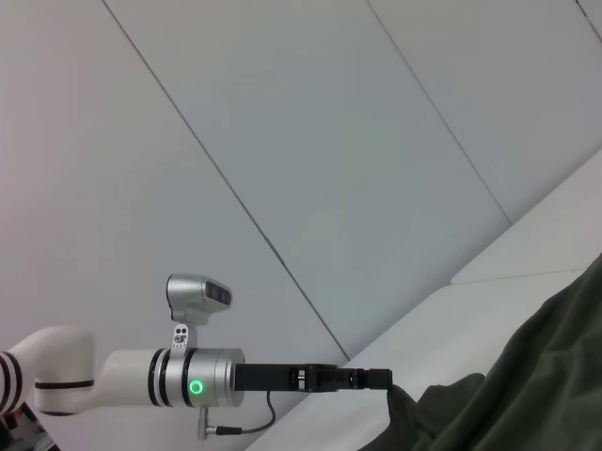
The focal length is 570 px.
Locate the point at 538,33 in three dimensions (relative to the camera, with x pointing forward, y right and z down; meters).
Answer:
(1.131, 0.456, -0.385)

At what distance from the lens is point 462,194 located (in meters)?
1.048

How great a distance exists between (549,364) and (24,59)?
798 millimetres

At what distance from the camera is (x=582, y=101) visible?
3.777 feet

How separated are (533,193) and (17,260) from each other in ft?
2.939

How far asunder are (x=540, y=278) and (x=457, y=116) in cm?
43.4

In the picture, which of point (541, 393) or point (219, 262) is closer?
point (541, 393)

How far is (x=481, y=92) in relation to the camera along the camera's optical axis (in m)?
1.080

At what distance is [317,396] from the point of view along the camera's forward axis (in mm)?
855

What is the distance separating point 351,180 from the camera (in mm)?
982

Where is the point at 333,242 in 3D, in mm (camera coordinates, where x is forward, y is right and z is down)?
(961, 46, 24)

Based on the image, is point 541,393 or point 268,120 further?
point 268,120

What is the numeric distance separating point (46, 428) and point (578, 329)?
2.347 ft

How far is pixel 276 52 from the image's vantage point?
95.9 cm

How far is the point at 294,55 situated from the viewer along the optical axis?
0.969m

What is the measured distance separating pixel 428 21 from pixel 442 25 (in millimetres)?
30

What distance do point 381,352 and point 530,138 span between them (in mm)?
545

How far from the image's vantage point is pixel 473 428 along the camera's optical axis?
480mm

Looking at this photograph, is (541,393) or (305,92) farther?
(305,92)

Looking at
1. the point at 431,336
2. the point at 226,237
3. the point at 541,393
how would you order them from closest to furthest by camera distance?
the point at 541,393, the point at 431,336, the point at 226,237

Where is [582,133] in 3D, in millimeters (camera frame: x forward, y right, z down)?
(1145, 549, -189)

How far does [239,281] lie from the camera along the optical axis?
2.976 ft

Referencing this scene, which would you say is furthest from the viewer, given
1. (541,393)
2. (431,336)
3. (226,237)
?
(226,237)
